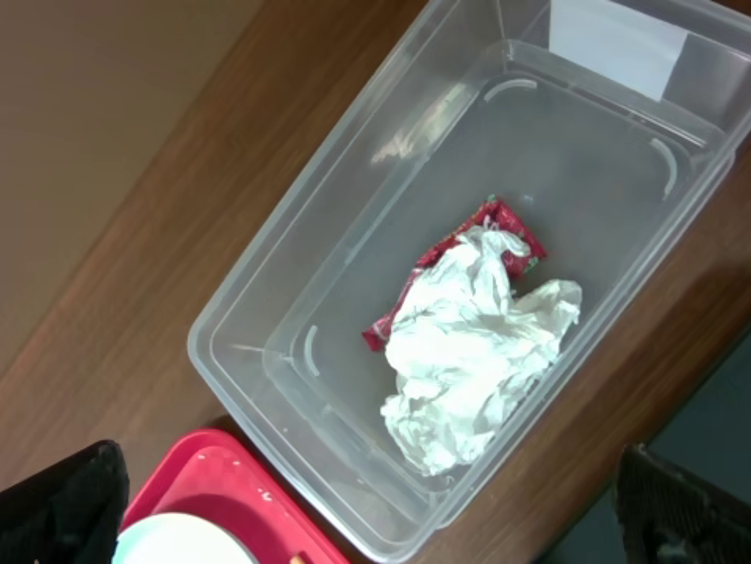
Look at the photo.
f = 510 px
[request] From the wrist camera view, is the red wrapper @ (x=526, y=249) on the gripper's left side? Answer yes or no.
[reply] No
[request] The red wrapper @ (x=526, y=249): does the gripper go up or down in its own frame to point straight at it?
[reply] down
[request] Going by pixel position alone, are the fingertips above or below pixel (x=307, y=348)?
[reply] Below
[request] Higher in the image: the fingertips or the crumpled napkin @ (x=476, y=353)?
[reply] The crumpled napkin @ (x=476, y=353)
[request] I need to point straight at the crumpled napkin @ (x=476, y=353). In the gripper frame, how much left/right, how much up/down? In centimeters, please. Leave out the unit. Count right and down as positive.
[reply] 6.4, 9.8
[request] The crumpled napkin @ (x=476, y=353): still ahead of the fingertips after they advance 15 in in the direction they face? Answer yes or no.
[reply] No
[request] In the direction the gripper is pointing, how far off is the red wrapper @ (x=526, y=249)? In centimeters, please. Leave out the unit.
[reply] 24.4
